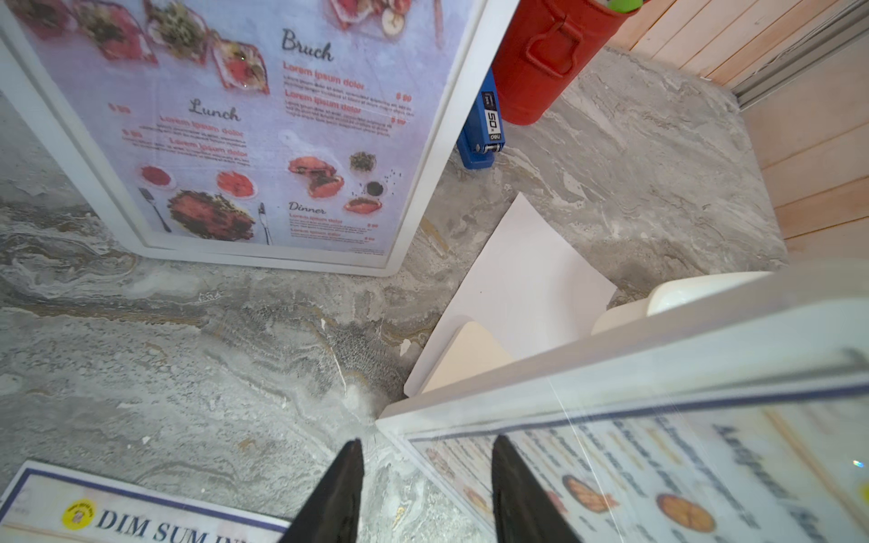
<question>With the photo rotated by two full turns, is the DIM SUM INN menu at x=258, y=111 to the right or left of the blue stapler?</question>
<answer>left</answer>
<question>Is the claim 'the blue stapler is nearer the camera than the DIM SUM INN menu' true?</question>
<answer>no</answer>
<question>Gust hitting the DIM SUM INN menu on its outward-facing side: would it move left or right in the photo?</question>
<answer>right</answer>
<question>Assuming identical actual sizes, which would cover more pixels: the blue stapler or the DIM SUM INN menu?</question>
<answer>the DIM SUM INN menu</answer>
